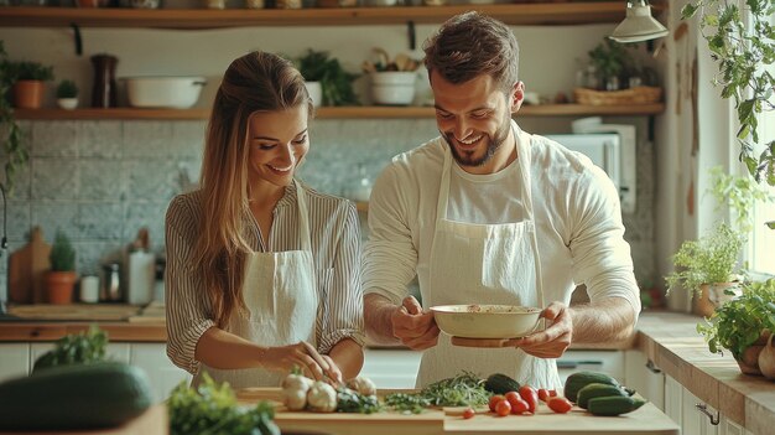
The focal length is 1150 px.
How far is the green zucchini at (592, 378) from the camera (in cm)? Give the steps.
Opposite edges: (564, 396), (613, 377)
True size ≈ 11.5 cm
Size in pixels = √((613 − 564)² + (396 − 377)²) = 53 px
Distance from the camera = focal length × true size / size in pixels = 1150 × 11.5 / 53 = 249.5 cm
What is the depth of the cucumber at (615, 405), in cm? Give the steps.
Opposite edges: (587, 406), (645, 403)
True size ≈ 12.1 cm
Size in pixels = √((645 − 587)² + (406 − 403)²) = 58 px
Distance from the camera = focal length × true size / size in pixels = 1150 × 12.1 / 58 = 239.9 cm
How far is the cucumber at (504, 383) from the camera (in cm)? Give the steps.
Opposite edges: (484, 384), (520, 384)
True size ≈ 8.3 cm
Size in pixels = 520 − 484 = 36 px
Distance from the camera = focal length × true size / size in pixels = 1150 × 8.3 / 36 = 265.1 cm
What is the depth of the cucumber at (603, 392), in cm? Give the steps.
Opposite edges: (575, 402), (625, 388)
True size ≈ 10.9 cm
Size in pixels = √((625 − 575)² + (402 − 388)²) = 52 px
Distance from the camera = focal length × true size / size in pixels = 1150 × 10.9 / 52 = 241.1 cm
